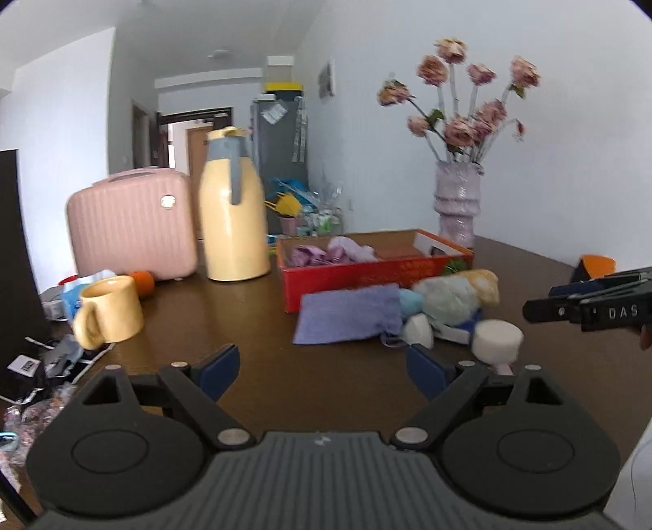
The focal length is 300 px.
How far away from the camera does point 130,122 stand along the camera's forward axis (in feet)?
8.386

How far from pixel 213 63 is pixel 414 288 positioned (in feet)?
14.271

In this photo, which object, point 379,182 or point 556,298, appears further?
point 379,182

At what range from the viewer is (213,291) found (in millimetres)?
546

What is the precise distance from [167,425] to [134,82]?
3.943 meters

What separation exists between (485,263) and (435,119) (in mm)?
359

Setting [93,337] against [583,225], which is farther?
[583,225]

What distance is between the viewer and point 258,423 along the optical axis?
9.49 inches

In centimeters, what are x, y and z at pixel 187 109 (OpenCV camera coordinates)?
(-209.8, -249.8, 380.5)

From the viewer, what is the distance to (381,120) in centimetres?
149.0

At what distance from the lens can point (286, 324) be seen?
0.420 meters

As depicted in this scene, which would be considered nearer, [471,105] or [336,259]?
[336,259]

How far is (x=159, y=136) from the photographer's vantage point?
11.432 ft

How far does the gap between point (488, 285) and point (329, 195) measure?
2.265 meters

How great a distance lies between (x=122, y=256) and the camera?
534 mm

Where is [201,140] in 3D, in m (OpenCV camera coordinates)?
(-2.025, -2.177, 4.383)

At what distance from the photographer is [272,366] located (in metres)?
0.325
